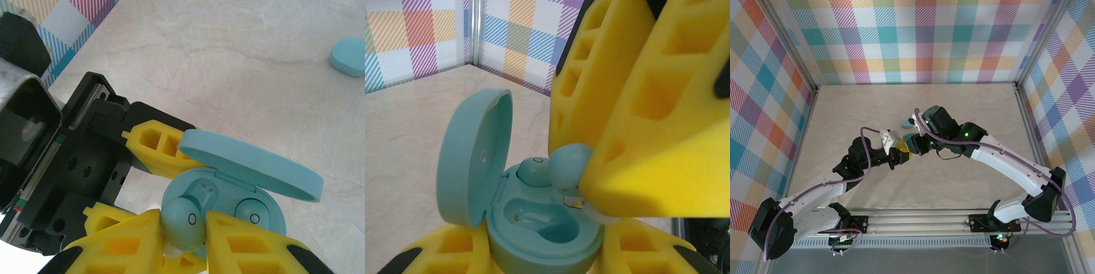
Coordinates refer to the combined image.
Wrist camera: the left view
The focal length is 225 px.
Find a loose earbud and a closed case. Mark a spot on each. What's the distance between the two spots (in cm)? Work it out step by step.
Loose earbud: pixel (182, 216), depth ≈ 8.1 cm
Closed case: pixel (349, 56), depth ≈ 30.1 cm
Difference across the image ≈ 26.8 cm
Depth difference = 30.1 − 8.1 = 22.0 cm
Distance = √(difference across the image² + depth difference²) = √(26.8² + 22.0²) = 34.7 cm
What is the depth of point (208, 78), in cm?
40.1
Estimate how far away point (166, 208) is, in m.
0.085
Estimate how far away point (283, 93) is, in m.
0.344
